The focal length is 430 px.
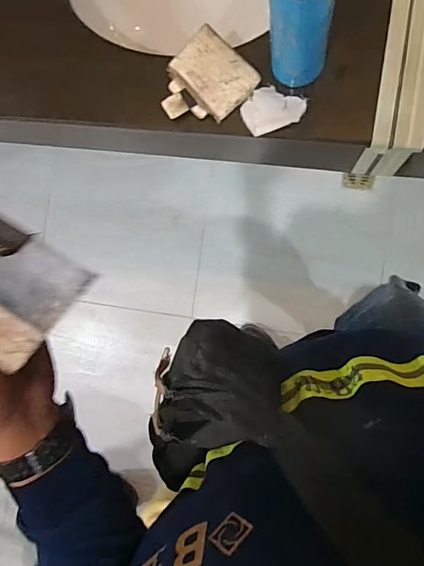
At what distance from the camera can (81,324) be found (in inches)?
61.04

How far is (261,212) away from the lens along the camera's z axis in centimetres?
154.1

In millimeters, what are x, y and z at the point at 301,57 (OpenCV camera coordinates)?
(125, -314, 615)

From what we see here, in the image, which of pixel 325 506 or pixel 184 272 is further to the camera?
pixel 184 272

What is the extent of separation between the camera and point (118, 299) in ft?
5.220

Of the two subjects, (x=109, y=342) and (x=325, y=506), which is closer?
(x=325, y=506)

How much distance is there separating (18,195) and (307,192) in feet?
3.412

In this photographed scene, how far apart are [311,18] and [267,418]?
0.484m

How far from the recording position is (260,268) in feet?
5.047

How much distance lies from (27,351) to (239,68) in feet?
1.894

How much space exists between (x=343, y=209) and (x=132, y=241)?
2.546 ft

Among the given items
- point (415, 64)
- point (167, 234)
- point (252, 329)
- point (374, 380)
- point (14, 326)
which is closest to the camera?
point (14, 326)

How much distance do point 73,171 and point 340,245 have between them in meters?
1.008

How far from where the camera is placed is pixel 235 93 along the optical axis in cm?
68.5

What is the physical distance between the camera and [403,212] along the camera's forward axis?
56.88 inches

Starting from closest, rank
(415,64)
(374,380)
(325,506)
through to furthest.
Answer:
1. (325,506)
2. (374,380)
3. (415,64)

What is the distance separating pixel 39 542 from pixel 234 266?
1.234 m

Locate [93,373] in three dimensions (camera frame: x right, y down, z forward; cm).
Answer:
(-43.1, 32.8, 155.1)

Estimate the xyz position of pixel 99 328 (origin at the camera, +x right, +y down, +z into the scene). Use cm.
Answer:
(-41.1, 16.5, 156.8)

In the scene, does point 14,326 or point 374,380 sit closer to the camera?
point 14,326

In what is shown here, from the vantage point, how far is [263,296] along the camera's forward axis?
60.26 inches

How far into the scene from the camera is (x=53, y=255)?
26.4cm

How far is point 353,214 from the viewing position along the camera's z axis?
1473 mm
